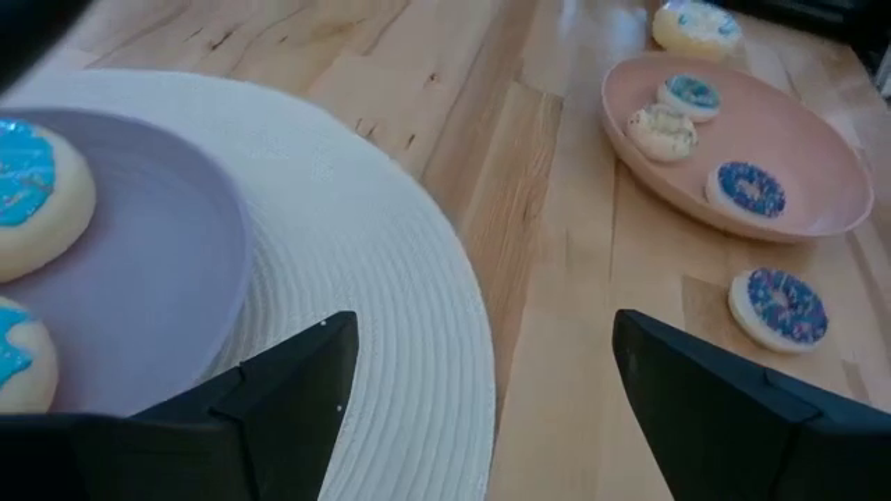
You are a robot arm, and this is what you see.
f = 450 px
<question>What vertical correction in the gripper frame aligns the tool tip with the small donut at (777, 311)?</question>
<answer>Go 5.1 cm down.</answer>
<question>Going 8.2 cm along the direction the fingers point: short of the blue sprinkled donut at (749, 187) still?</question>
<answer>Yes</answer>
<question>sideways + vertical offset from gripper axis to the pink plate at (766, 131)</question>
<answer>Move 24.2 cm right and 2.7 cm up.</answer>
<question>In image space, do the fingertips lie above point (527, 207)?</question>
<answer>No.</answer>
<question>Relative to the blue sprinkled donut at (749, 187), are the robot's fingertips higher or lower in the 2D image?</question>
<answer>The robot's fingertips are lower in the 2D image.</answer>
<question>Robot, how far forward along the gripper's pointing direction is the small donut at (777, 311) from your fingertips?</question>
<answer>Around 11.2 cm to go.</answer>
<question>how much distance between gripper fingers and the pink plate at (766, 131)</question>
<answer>The pink plate at (766, 131) is 36.5 cm away.</answer>
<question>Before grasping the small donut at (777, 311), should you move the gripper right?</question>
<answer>Yes</answer>
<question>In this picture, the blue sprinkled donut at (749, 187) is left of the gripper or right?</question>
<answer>Right, as far as I can tell.</answer>
